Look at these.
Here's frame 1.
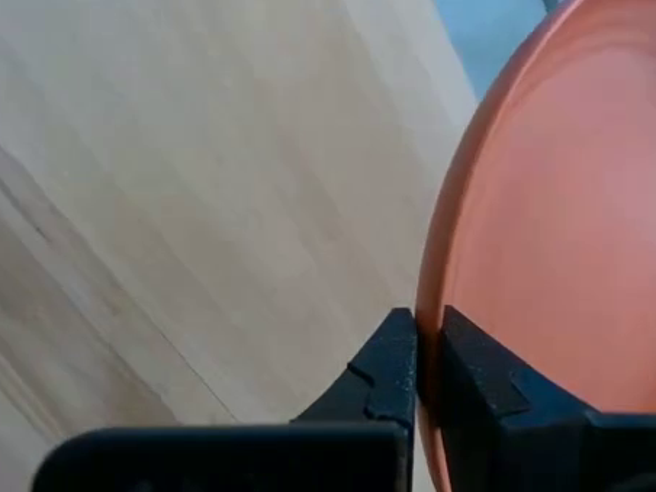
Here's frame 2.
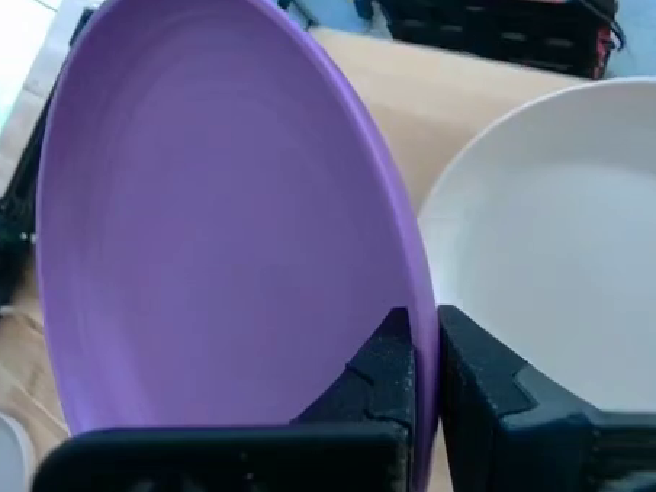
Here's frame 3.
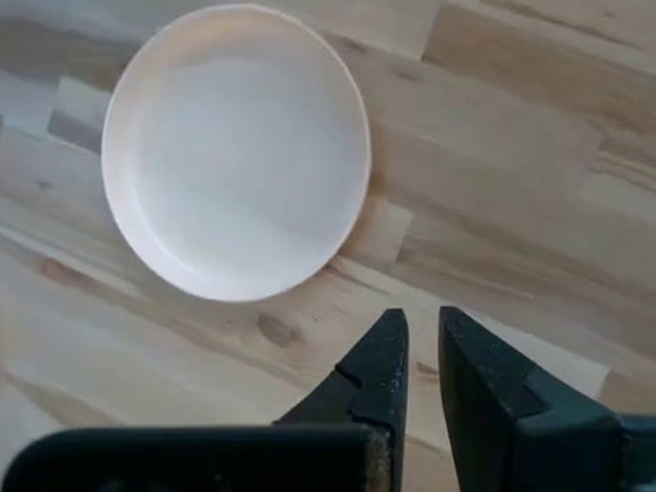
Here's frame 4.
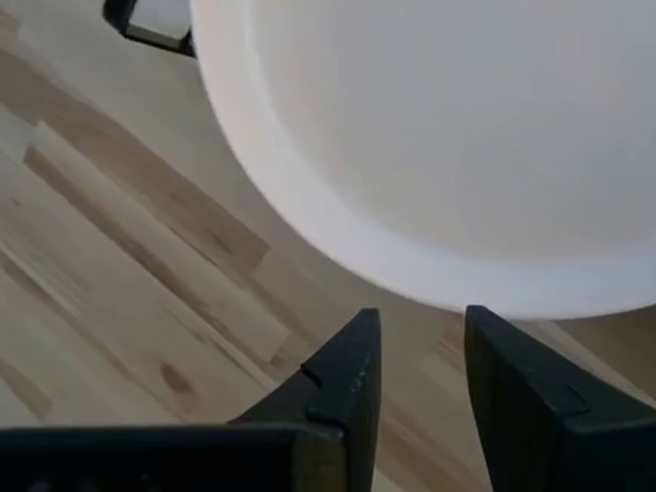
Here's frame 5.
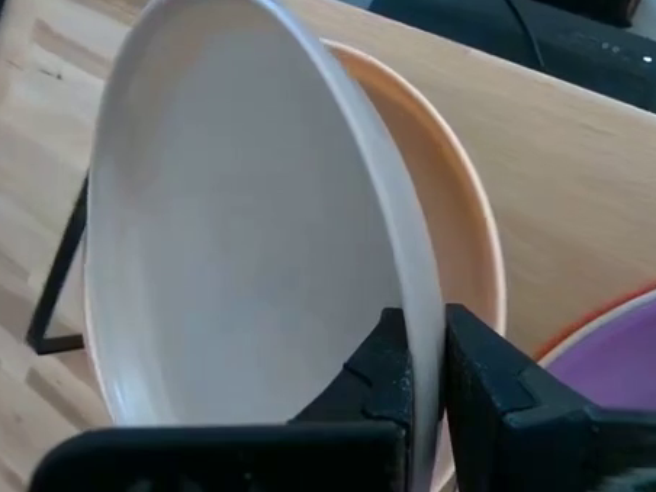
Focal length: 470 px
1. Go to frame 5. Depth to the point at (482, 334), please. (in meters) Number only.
0.086
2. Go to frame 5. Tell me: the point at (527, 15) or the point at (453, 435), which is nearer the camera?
point at (453, 435)
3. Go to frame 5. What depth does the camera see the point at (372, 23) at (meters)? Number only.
0.199
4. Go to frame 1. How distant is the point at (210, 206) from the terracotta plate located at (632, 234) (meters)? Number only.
0.161
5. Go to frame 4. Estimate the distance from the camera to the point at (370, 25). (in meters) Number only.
0.147
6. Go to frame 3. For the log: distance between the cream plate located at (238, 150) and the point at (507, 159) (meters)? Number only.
0.177
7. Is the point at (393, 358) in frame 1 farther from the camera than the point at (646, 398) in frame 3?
No
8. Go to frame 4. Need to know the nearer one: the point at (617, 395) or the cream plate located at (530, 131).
point at (617, 395)
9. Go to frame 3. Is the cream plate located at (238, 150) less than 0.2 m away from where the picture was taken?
No
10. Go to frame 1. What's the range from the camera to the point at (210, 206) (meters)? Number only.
0.202
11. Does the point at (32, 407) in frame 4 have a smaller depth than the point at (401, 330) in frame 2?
No
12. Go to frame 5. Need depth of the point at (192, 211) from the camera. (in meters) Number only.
0.179
